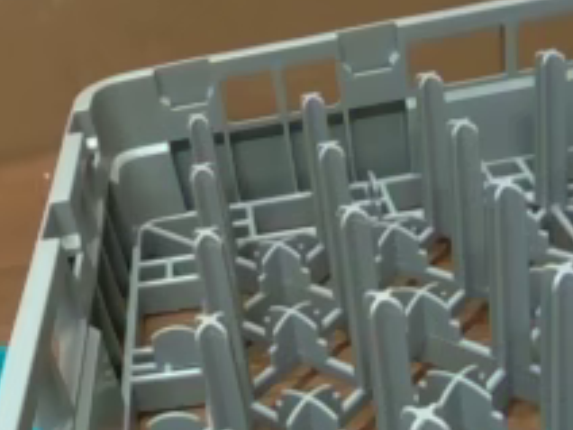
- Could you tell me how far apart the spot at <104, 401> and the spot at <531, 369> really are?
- Around 15.9 centimeters.
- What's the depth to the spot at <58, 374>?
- Roughly 27.6 centimeters from the viewpoint.
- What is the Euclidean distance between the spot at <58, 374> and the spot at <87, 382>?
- ~3.1 centimeters
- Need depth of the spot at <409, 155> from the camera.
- 48.1 centimeters, roughly.
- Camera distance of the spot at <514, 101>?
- That's 45.9 centimeters.
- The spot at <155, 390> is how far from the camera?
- Maybe 37.0 centimeters.
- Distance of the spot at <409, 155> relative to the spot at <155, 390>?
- About 19.3 centimeters apart.
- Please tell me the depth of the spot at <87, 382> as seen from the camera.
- It's about 30.6 centimeters away.
